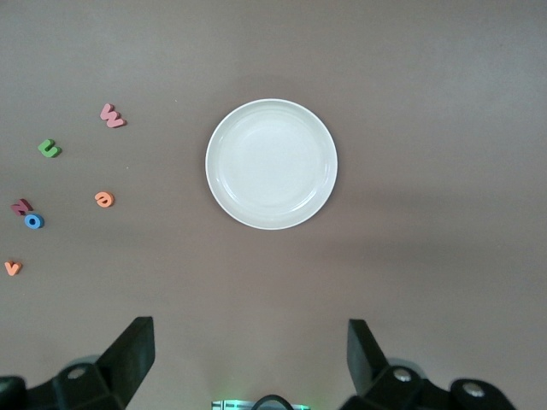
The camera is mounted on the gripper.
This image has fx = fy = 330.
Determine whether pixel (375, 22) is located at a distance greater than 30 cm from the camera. yep
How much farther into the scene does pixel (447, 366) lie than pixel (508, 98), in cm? approximately 13.3 cm
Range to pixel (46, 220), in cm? approximately 55.2 cm
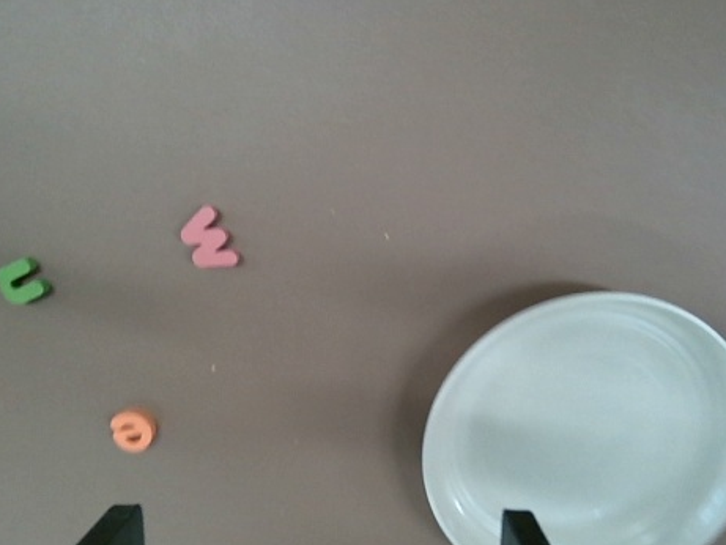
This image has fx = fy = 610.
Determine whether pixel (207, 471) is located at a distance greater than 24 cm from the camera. yep
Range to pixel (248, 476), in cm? approximately 38.8 cm
